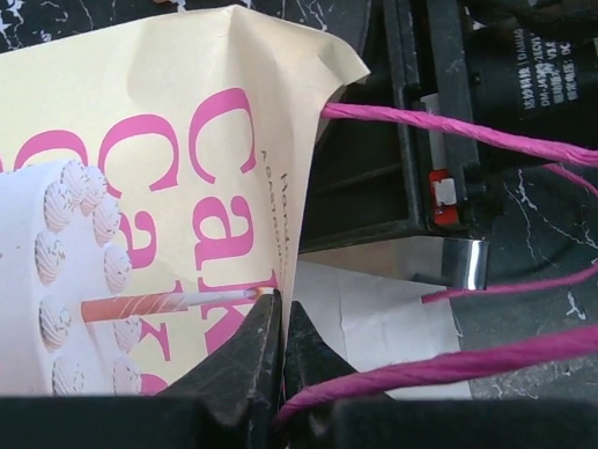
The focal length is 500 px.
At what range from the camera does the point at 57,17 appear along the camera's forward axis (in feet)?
1.083

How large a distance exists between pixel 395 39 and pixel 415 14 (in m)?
0.013

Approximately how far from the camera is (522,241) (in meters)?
0.280

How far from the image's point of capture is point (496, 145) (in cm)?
17.2

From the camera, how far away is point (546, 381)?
0.874ft

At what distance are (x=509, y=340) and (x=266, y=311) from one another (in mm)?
198

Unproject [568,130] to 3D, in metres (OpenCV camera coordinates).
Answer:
(0.092, -0.032, 0.172)

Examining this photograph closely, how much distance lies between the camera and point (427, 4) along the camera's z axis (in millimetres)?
178

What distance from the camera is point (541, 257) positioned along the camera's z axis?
27.8 centimetres

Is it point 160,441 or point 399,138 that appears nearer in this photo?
point 160,441

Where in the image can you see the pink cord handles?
[503,140]

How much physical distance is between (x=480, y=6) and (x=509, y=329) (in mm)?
172

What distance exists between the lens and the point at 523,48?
171 millimetres

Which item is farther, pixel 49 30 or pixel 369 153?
pixel 49 30

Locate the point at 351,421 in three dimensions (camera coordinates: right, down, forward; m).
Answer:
(0.004, 0.013, 0.034)

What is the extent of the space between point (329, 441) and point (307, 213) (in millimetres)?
178

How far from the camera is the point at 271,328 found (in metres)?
0.112

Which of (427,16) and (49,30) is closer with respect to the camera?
(427,16)

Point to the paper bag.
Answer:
[38,135]
